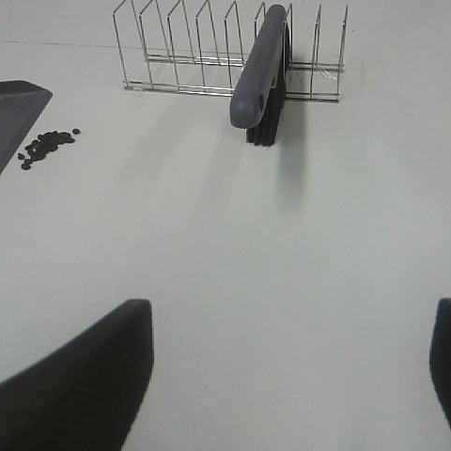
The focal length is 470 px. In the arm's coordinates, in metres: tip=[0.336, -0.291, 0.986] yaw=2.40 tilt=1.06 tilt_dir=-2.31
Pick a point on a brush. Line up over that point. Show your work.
Brush: pixel (258, 76)
Where the gripper would land: below the image
Gap right in the image: about -0.025 m
Gap up in the image: about 0.334 m
Image right, in the arm's axes = (cos(yaw), sin(yaw)) = (cos(2.40), sin(2.40)) = (-0.737, 0.675)
Image up, in the arm's axes = (-sin(yaw), cos(yaw)) = (-0.675, -0.737)
Move = gap right * image right + gap up * image up = -0.025 * (-0.737, 0.675) + 0.334 * (-0.675, -0.737) = (-0.207, -0.263) m
Target = tip + move = (0.336, -0.291) + (-0.207, -0.263) = (0.129, -0.554) m
Distance to move = sqrt((-0.207)^2 + (-0.263)^2) = 0.335 m
Lined up before the move (within 0.02 m)? 0.335 >= 0.02, so no
